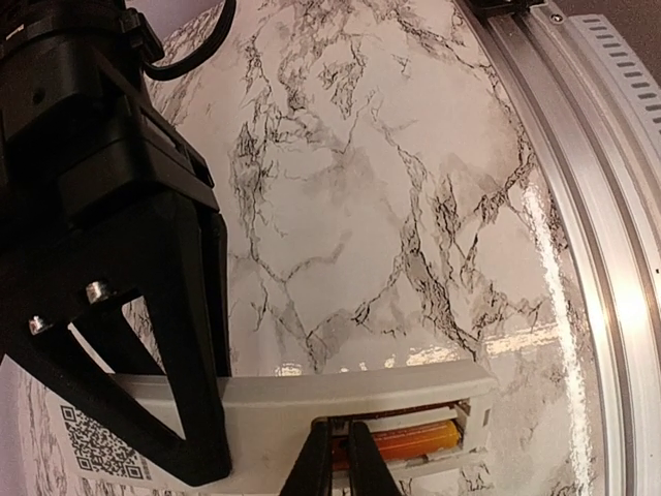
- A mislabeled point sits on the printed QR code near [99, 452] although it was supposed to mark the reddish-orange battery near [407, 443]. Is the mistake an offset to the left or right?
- Left.
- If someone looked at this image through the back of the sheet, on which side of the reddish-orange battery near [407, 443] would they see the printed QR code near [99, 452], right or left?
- Right.
